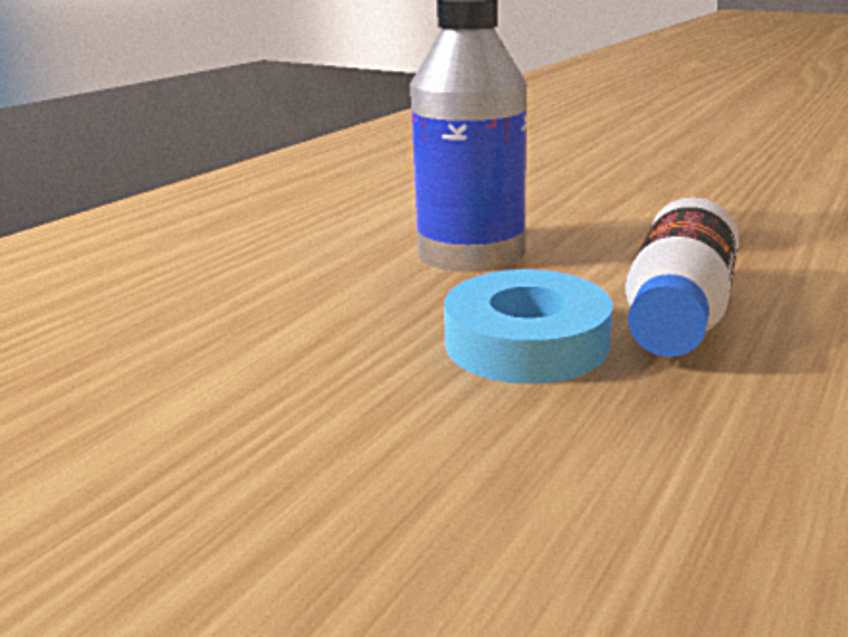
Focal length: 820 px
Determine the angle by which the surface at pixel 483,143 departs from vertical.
0°
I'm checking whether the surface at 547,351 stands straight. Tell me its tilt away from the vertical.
0°
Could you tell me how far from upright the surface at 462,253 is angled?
0°
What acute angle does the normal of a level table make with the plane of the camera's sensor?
26°
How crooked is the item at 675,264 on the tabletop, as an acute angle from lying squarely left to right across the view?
67°
